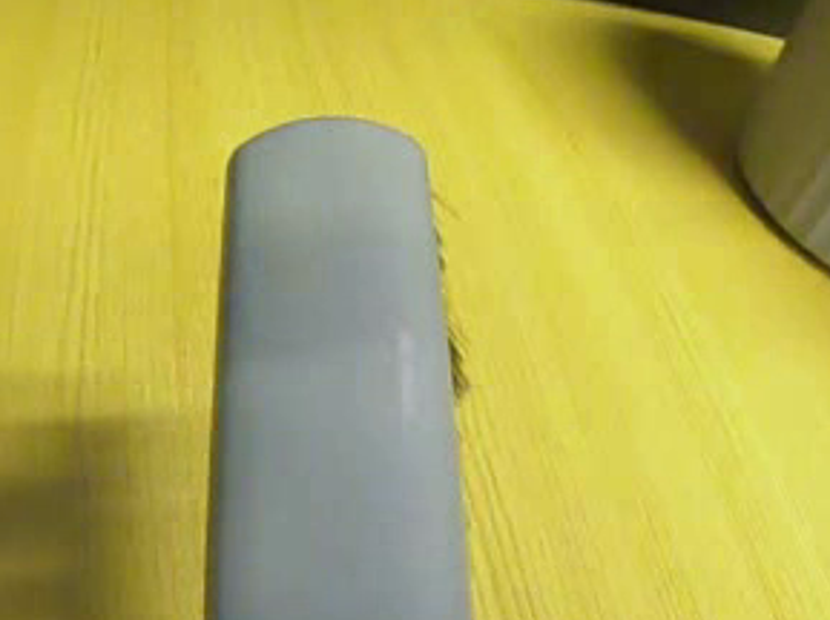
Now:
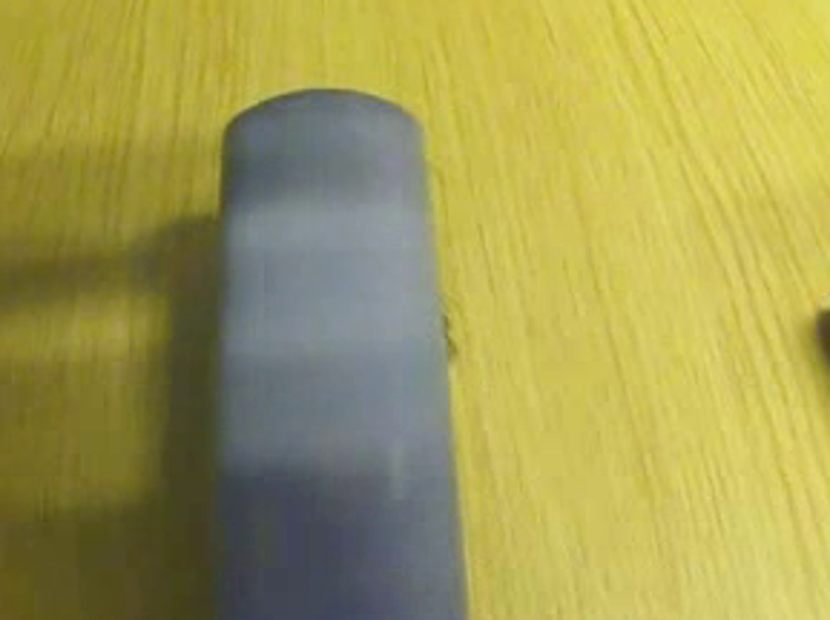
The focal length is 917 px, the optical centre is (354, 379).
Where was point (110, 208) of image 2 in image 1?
out of view
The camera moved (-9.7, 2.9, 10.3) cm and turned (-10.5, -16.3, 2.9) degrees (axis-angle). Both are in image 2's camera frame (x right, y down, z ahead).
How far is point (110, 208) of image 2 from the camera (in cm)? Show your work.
In image 1: out of view, so can't triangulate
Estimated depth ~ 22.1 cm
